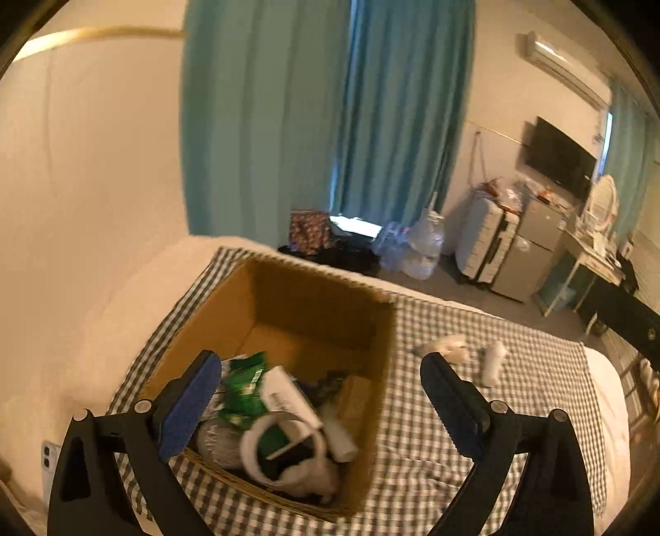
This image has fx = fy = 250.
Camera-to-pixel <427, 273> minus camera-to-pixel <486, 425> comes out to 148.3 cm.
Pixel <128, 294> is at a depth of 39.5 cm.
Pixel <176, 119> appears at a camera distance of 39.5 cm.
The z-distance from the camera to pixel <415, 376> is 36.0 cm.
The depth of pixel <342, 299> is 33.0 cm.
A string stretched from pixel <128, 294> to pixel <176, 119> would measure 37.9 cm.
